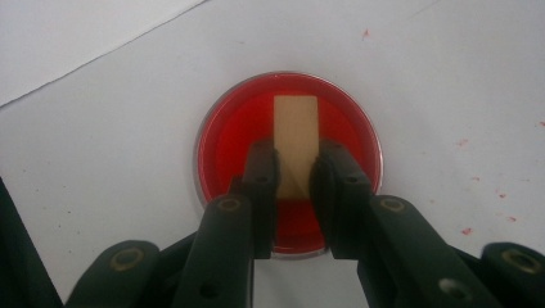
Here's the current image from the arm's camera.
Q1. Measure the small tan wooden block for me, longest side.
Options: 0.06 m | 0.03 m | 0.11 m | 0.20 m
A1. 0.03 m

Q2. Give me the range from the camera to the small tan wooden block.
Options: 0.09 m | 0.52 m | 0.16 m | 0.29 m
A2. 0.09 m

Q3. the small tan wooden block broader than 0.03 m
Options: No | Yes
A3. No

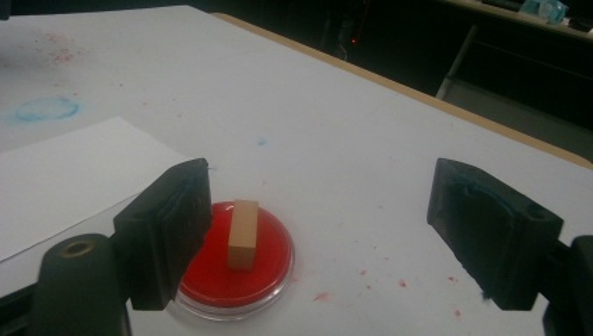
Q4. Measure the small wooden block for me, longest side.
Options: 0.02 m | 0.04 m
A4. 0.04 m

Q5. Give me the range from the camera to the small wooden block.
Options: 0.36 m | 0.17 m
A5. 0.17 m

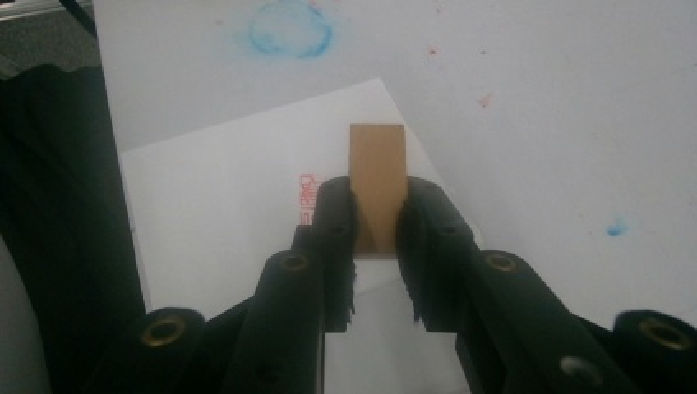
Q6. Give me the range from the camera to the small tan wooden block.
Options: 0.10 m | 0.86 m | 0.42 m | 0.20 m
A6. 0.10 m

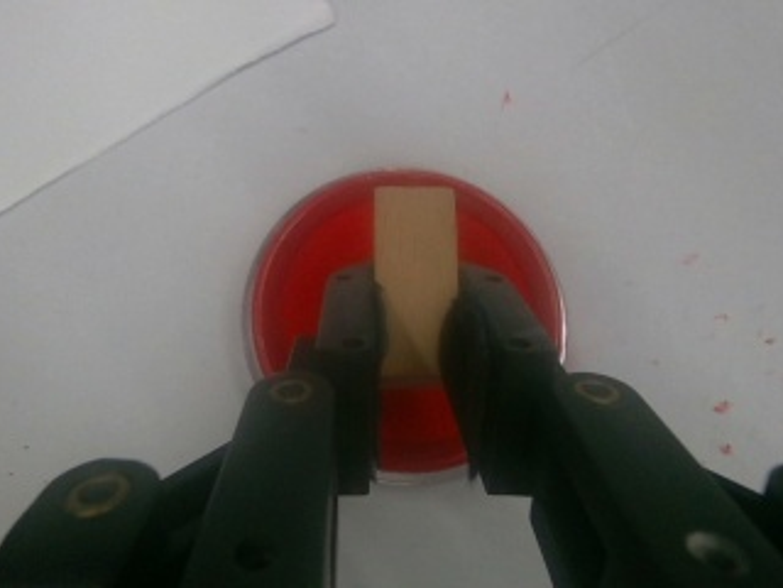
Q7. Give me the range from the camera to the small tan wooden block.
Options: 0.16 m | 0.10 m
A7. 0.10 m

